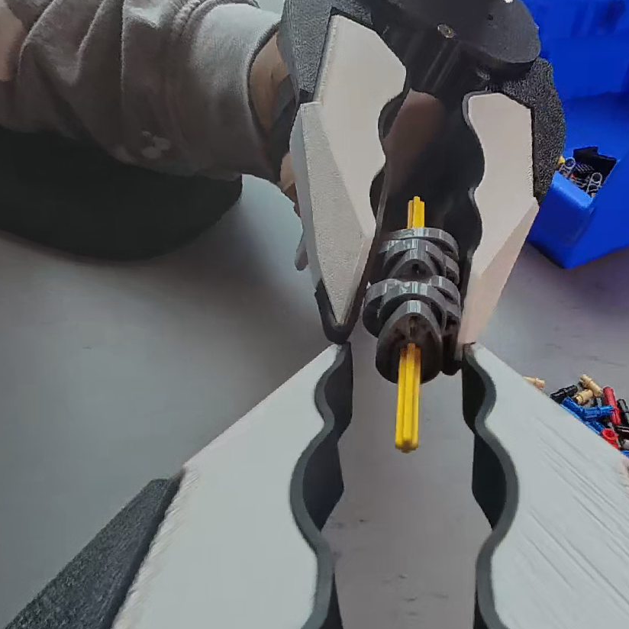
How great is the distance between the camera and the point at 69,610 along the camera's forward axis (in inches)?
2.91

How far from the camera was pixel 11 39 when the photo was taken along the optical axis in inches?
14.15

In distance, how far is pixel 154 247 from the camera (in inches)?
13.38

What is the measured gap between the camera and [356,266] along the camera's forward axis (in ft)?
0.504

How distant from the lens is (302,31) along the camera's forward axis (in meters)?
0.190

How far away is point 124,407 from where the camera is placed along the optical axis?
267mm

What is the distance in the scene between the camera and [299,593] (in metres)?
0.072
